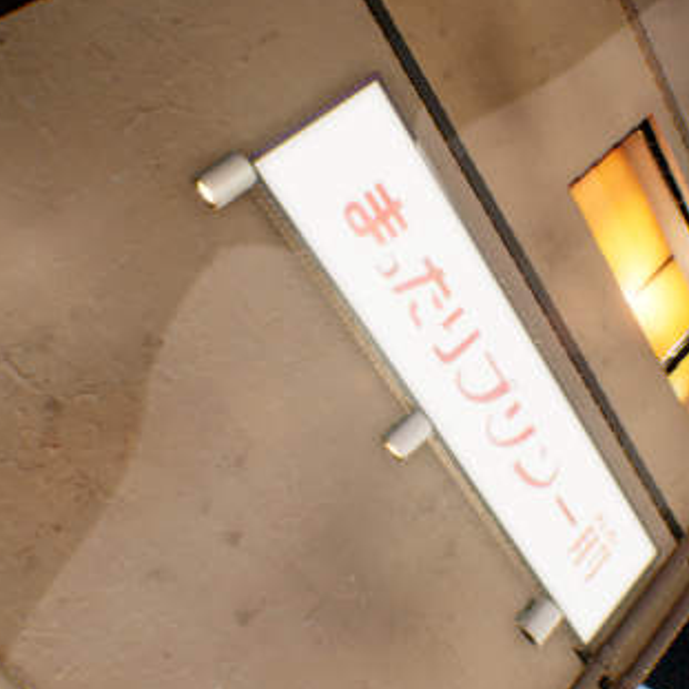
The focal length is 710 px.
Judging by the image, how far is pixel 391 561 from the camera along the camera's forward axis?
6793 millimetres

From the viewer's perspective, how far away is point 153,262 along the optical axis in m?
5.86

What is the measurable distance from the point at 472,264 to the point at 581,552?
11.2ft

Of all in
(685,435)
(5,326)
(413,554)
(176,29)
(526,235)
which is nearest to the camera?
(5,326)

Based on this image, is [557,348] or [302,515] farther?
[557,348]

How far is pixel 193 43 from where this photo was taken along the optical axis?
5.95 meters

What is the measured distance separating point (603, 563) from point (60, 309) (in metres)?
6.07

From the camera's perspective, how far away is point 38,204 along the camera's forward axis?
5529mm

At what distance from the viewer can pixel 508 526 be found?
707cm

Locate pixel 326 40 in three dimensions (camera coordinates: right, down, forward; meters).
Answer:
(-0.12, -2.68, 6.41)

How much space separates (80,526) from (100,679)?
1237mm

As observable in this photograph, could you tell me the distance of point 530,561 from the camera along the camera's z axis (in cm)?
720

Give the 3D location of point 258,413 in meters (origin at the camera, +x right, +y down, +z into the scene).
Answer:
(-0.71, 0.60, 6.23)

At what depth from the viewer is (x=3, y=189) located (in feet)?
17.8

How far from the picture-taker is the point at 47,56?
5.54 metres

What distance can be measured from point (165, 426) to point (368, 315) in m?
1.95

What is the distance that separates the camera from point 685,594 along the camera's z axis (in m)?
8.10

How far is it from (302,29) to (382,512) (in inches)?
174

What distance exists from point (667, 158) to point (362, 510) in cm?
562

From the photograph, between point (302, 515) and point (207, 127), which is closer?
point (207, 127)

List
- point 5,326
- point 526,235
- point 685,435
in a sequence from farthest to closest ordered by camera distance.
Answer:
point 685,435 → point 526,235 → point 5,326

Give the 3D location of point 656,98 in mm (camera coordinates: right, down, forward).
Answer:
(3734, -2915, 8120)

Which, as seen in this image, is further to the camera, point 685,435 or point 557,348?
point 685,435
